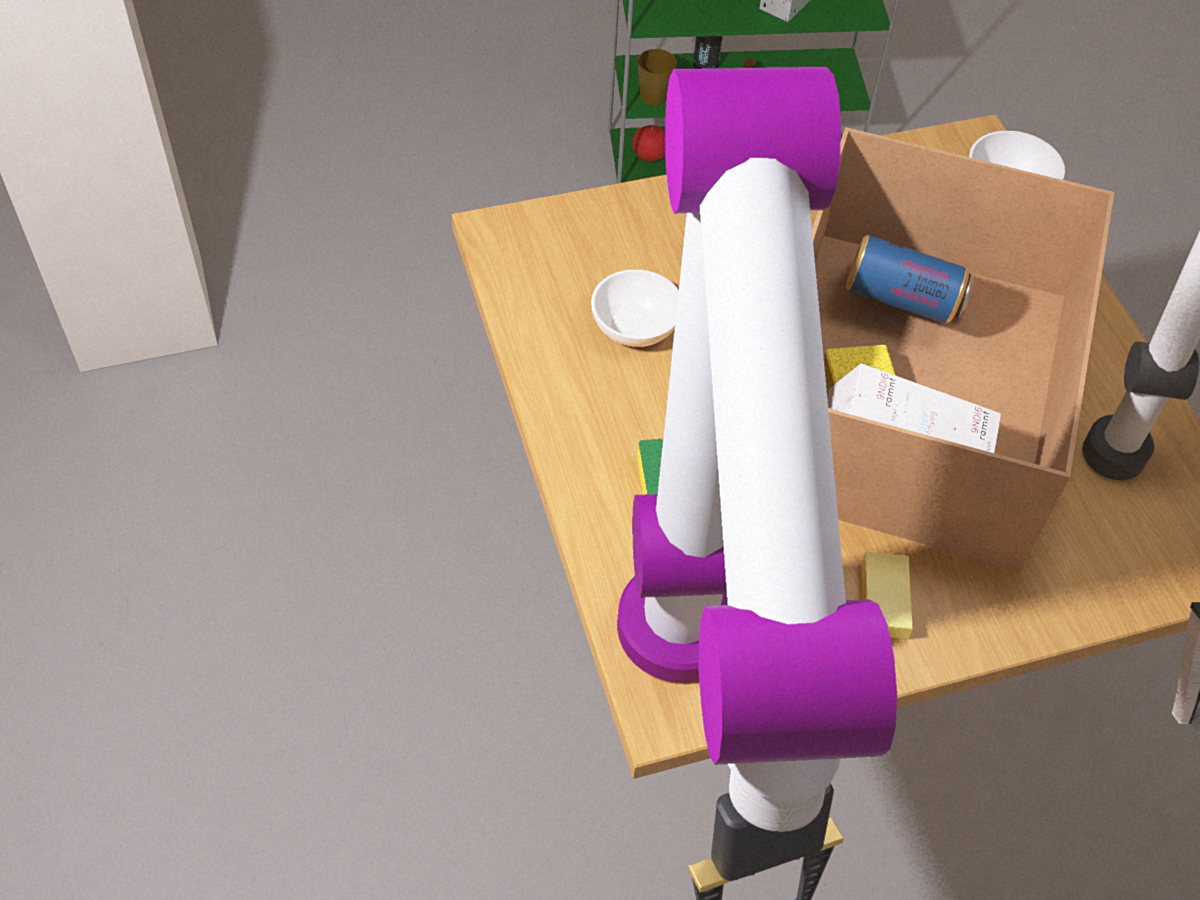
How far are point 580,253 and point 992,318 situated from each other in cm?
48.9

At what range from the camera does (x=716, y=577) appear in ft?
4.179

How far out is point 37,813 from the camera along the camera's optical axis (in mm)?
2278

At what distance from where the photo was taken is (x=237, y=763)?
2.339 m

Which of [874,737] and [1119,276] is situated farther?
[1119,276]

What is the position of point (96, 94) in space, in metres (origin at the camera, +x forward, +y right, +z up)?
(2.300, -0.799, 0.564)

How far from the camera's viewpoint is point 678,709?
138.7cm

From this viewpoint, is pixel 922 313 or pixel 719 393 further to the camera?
pixel 922 313

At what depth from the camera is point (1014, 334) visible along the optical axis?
5.499 feet

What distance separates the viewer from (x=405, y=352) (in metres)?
2.850

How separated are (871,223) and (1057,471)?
18.65 inches

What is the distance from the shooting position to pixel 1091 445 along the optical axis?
155.5 centimetres

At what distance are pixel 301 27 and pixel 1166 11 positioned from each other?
2106mm

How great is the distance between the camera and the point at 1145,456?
154.1cm

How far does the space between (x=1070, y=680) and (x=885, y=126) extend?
139.4 cm

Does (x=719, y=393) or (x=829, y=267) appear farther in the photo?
(x=829, y=267)

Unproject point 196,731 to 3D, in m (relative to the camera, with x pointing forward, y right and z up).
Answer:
(2.369, -0.659, -0.460)
